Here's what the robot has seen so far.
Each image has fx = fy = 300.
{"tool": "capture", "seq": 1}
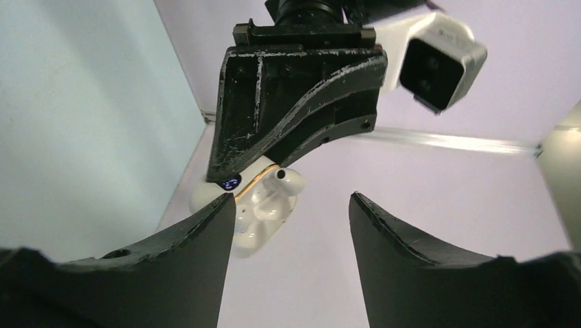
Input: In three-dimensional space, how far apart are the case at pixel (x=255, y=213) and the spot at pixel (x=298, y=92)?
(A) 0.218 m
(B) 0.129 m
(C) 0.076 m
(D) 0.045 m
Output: C
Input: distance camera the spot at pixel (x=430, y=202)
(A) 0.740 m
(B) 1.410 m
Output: A
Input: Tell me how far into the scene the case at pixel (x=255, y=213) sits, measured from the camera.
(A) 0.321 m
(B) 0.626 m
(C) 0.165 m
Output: C
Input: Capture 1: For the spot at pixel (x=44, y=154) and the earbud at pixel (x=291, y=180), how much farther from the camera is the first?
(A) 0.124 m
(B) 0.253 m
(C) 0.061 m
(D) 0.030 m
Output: B
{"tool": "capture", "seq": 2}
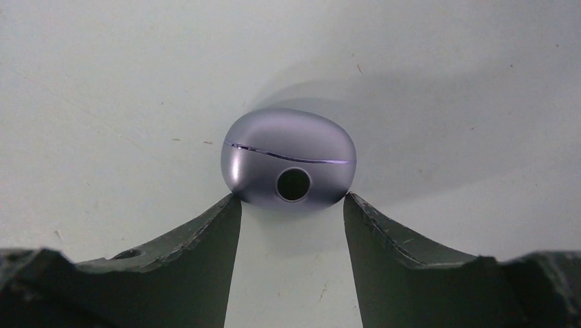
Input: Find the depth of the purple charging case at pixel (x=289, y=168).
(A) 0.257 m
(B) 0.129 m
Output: B
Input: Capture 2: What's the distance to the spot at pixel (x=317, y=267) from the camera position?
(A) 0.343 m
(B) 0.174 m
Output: B
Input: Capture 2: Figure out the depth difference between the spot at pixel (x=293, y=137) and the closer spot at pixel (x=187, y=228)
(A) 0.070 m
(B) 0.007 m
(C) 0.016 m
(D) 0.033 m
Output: D
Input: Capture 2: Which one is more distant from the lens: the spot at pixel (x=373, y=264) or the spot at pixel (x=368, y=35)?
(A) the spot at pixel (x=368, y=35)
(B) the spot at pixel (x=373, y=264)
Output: A
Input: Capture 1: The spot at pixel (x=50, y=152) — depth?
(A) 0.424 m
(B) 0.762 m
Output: A
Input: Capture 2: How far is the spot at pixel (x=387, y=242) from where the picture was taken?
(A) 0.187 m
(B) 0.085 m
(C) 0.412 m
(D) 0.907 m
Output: B
